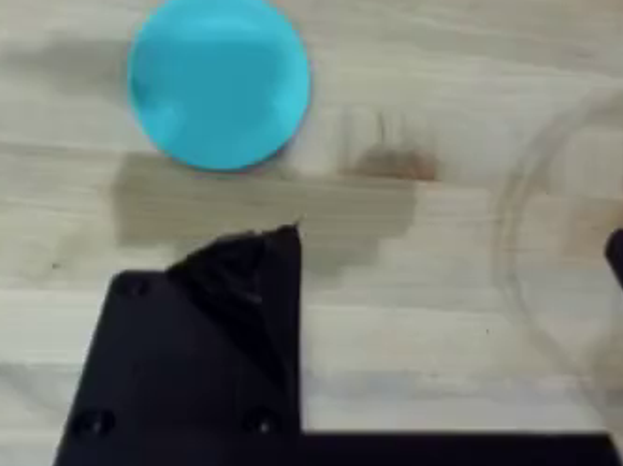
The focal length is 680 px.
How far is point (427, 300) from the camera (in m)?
0.486
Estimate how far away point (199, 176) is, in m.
0.444
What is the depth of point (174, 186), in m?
0.441
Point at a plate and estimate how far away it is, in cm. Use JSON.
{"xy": [217, 79], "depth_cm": 43.6}
